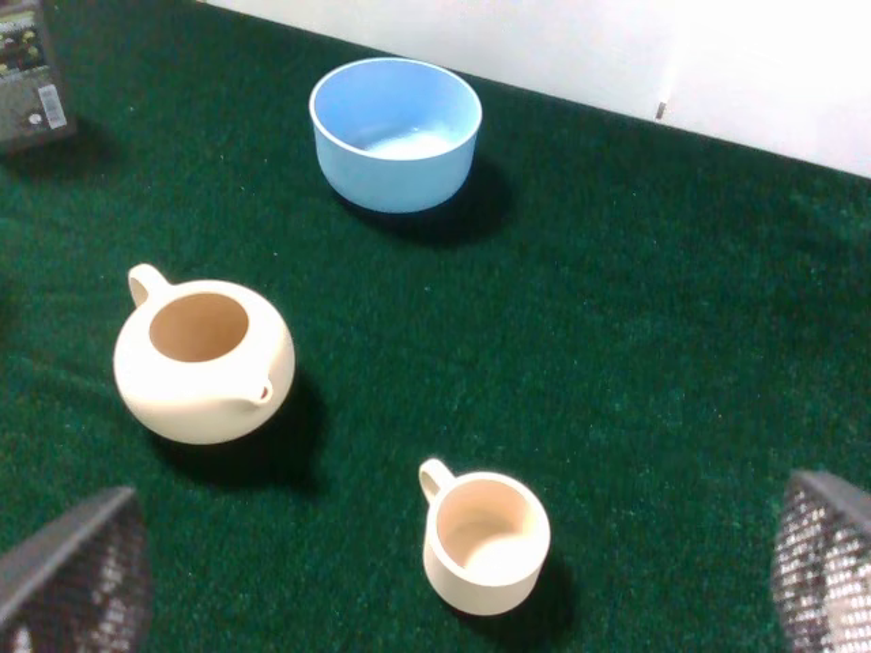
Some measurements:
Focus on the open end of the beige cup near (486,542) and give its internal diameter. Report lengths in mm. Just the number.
51
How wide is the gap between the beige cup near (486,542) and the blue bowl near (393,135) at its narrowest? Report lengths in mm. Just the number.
200
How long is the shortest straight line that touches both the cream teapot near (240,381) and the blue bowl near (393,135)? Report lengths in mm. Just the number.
130
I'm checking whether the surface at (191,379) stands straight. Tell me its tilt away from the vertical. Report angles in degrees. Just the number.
63
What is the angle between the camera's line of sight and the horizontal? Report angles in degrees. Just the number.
49
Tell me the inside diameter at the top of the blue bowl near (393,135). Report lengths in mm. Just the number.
108
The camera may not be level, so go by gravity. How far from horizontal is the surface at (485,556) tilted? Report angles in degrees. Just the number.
6
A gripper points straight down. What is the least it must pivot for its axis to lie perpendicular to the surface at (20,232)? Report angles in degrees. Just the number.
0
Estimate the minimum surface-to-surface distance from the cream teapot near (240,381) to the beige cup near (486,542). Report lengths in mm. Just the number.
76
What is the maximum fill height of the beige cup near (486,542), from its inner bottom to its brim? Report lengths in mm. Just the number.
39
